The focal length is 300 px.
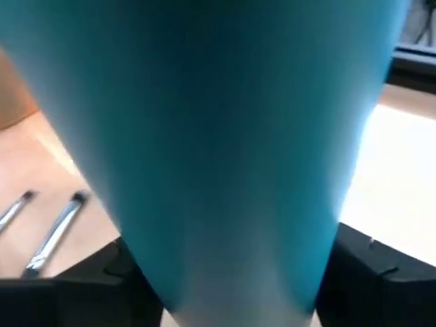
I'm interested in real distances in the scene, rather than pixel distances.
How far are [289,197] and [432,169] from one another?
144 mm

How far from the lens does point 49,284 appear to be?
34mm

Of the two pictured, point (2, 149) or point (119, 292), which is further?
point (2, 149)

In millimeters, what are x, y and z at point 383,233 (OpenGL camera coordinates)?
(75, -32, -134)

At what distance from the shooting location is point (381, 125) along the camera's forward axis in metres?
0.181

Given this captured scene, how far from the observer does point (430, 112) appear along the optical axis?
7.13 inches

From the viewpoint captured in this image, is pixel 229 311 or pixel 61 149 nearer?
pixel 229 311

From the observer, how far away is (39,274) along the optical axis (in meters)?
0.148

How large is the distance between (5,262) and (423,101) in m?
0.266

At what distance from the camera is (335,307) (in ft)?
0.248

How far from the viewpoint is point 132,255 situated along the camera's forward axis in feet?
0.211

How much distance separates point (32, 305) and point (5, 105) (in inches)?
10.25

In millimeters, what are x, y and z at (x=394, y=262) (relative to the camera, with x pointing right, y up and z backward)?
(38, -21, -64)

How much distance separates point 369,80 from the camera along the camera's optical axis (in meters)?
0.041

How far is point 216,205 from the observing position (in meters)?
0.046

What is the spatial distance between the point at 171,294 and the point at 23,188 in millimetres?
178

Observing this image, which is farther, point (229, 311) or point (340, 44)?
point (229, 311)

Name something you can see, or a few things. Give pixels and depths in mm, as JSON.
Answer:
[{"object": "blue bottle", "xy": [194, 136], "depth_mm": 38}]
